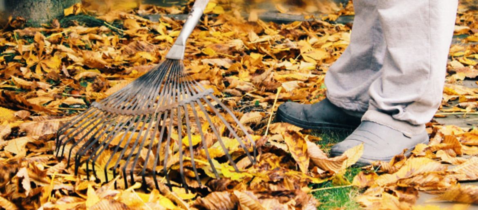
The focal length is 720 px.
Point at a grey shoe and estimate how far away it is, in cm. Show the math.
Pixel: (378, 142)
Edge pixels: (332, 146), (427, 140)
Size in the image = sqrt((427 - 332)^2 + (146 - 140)^2) = 95 px
Real size: about 23.3 cm
Distance from the camera = focal length * real size / size in the image = 720 * 23.3 / 95 = 176.6 cm
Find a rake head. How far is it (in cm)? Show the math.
Pixel: (153, 129)
Edge pixels: (56, 142), (238, 120)
Size in the image = sqrt((238 - 56)^2 + (142 - 120)^2) = 183 px
Real size: about 43.5 cm
Distance from the camera = focal length * real size / size in the image = 720 * 43.5 / 183 = 171.1 cm
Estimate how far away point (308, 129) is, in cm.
198.2
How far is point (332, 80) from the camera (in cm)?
200.3
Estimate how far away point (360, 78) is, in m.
1.935
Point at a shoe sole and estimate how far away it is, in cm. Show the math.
Pixel: (369, 161)
Edge pixels: (332, 156), (427, 142)
Size in the image = sqrt((427 - 332)^2 + (156 - 142)^2) = 96 px
Real size: about 22.9 cm
Distance from the camera = focal length * real size / size in the image = 720 * 22.9 / 96 = 171.8 cm
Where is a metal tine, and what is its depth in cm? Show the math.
Pixel: (163, 127)
Edge pixels: (156, 186), (173, 62)
Size in the image = sqrt((173 - 156)^2 + (186 - 62)^2) = 125 px
Real size: about 28.0 cm
Distance from the camera = focal length * real size / size in the image = 720 * 28.0 / 125 = 161.3 cm
